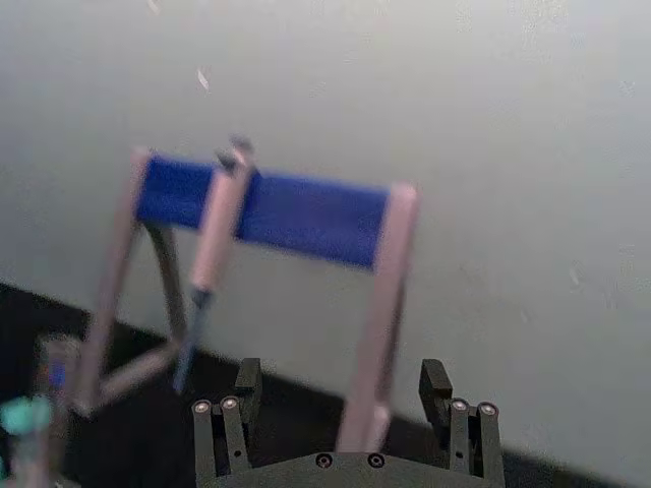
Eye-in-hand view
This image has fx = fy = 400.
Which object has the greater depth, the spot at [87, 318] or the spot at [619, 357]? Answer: The farther one is the spot at [87, 318].
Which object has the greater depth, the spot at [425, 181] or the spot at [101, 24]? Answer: The farther one is the spot at [101, 24].
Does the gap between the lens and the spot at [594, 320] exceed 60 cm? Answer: No.
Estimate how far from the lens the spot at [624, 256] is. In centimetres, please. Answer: Depth: 37.5 cm.
